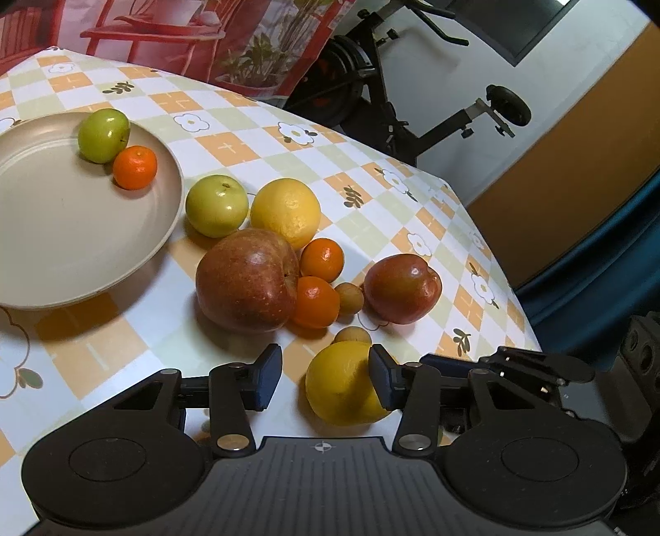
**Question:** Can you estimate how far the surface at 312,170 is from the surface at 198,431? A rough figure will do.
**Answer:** The distance is about 314 millimeters.

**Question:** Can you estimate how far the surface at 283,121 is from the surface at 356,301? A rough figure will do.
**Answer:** The distance is about 311 millimeters.

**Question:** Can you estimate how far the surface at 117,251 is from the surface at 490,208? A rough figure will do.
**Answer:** The distance is about 944 millimeters.

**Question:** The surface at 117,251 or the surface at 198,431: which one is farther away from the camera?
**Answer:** It's the surface at 117,251.

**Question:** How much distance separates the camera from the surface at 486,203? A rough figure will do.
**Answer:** It's roughly 830 millimeters from the lens.

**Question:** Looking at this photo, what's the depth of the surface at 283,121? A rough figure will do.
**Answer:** The surface at 283,121 sits about 408 millimeters away.

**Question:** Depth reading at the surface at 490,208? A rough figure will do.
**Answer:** Approximately 829 millimeters.

